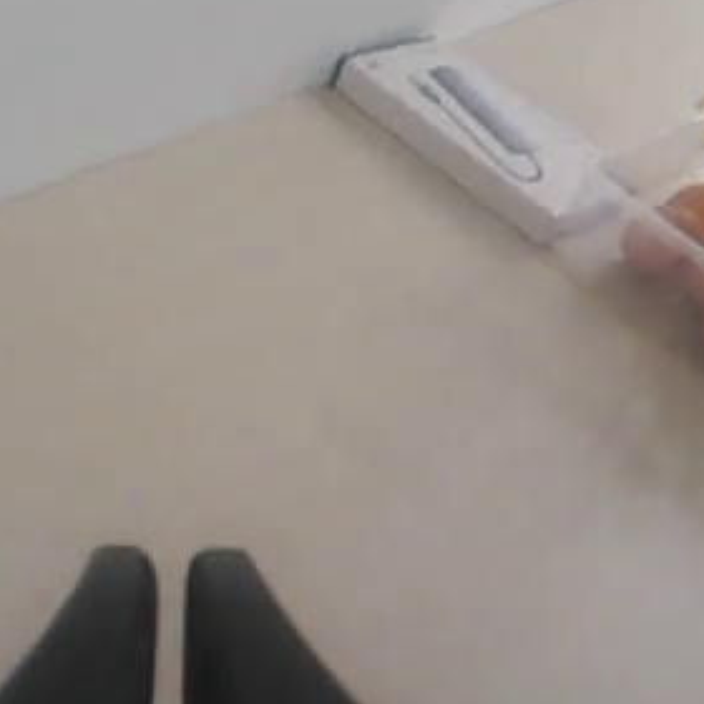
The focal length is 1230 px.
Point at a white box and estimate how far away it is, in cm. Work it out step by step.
Position in the image: (524, 162)
Edge pixels: (373, 50), (594, 216)
Size in pixels = sqrt((594 - 373)^2 + (216 - 50)^2) = 276 px
Actual size ≈ 18.6 cm
Distance from the camera = focal length * actual size / size in pixels = 1230 * 18.6 / 276 = 82.9 cm
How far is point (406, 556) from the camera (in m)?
0.545
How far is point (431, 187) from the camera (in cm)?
78.0
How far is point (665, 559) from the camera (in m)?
0.591
